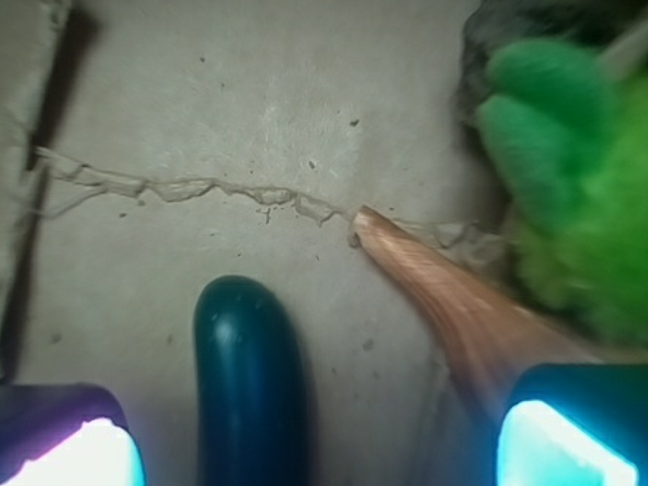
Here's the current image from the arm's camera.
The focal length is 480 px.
farther target (pixel (635, 233), pixel (457, 176)): pixel (457, 176)
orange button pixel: not in view
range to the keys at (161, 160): not in the image
lime-green toy (x, y): (637, 208)
